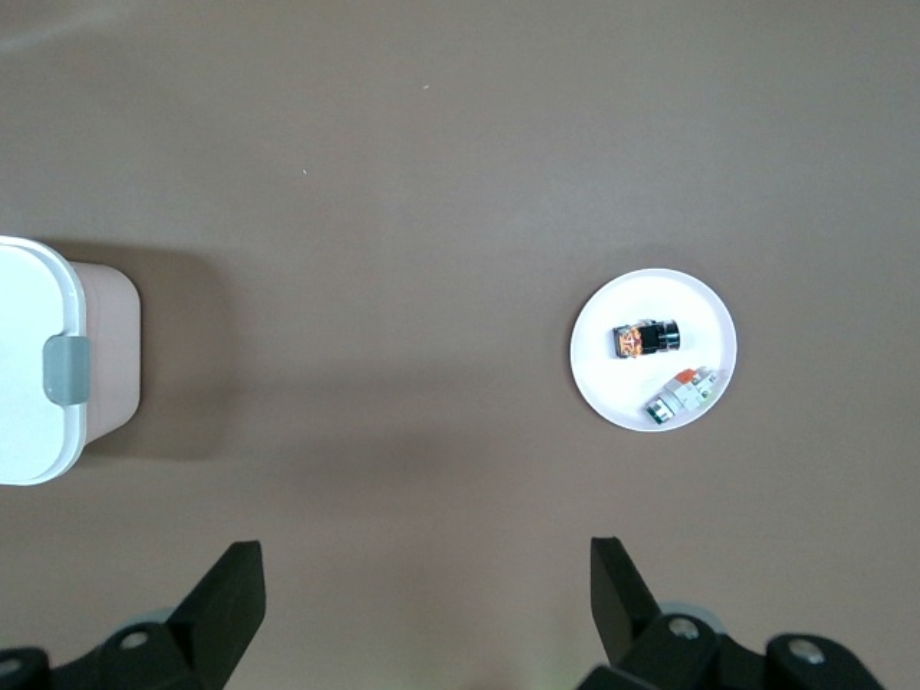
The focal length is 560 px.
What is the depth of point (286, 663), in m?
0.71
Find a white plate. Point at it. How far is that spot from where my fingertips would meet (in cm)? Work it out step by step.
Where the fingertips would meet: pixel (426, 549), depth ~ 16.4 cm
White plate: pixel (618, 387), depth ~ 64.2 cm
Ahead = object depth - fingertip depth = 64.2 - 16.4 = 47.8 cm
Right of the fingertips ~ 19.1 cm
Down from the fingertips ~ -1.3 cm
Straight-line distance = sqrt(ahead**2 + right**2 + down**2) = sqrt(47.8**2 + 19.1**2 + (-1.3)**2) = 51.5 cm
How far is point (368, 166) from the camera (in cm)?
63.2
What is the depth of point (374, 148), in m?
0.63
